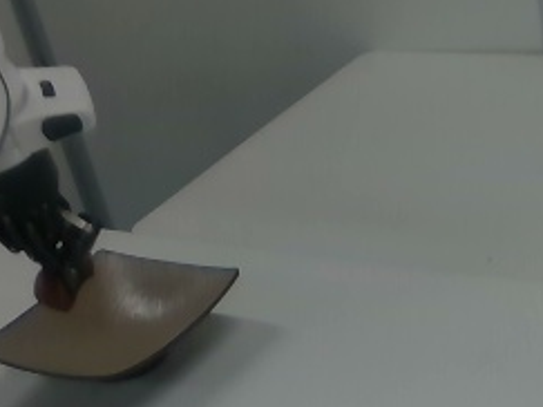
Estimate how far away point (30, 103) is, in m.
1.111
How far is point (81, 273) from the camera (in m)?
1.270
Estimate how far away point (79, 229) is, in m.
1.194
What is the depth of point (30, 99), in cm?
111.4
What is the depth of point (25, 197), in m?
1.154
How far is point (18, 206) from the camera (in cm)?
115.7
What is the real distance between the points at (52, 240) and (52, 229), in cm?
3.0
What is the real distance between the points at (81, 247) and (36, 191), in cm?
6.8
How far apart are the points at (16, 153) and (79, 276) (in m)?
0.180
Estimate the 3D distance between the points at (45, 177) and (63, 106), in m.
0.075
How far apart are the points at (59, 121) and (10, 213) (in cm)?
10.0
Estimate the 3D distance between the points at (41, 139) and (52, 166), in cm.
5.5
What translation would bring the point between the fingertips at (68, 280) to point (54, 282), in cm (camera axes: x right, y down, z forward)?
-1.1, 0.2, -0.7
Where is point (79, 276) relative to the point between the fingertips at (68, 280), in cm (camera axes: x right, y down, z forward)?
1.6, -0.3, -2.1
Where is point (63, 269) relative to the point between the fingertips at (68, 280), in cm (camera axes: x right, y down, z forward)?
0.6, -0.9, -3.4
